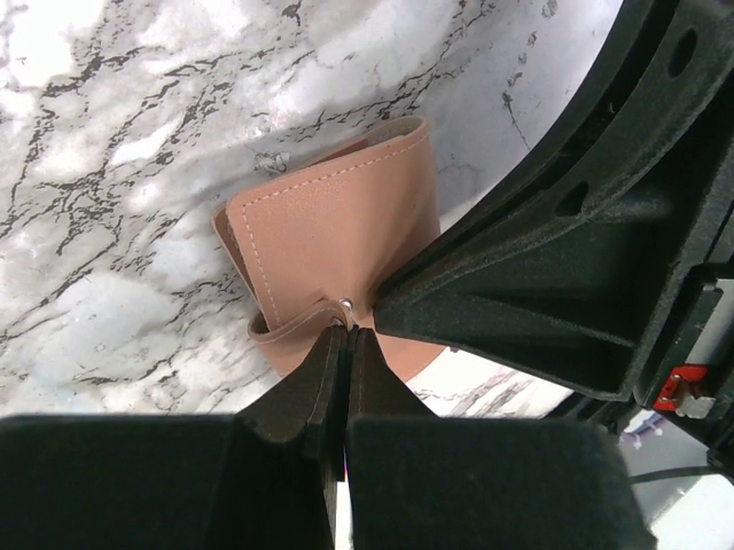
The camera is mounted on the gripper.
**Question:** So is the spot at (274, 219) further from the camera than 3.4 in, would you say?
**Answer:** Yes.

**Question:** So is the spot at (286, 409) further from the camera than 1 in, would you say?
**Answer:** Yes.

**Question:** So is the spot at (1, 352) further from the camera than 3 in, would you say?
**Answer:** Yes.

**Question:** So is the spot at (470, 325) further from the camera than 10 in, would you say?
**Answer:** No.

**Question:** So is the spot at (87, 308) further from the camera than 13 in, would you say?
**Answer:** No.

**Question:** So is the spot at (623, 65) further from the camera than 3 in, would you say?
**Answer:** Yes.

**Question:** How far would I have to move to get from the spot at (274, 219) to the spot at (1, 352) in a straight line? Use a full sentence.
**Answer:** As the crow flies, the spot at (274, 219) to the spot at (1, 352) is 3.4 in.

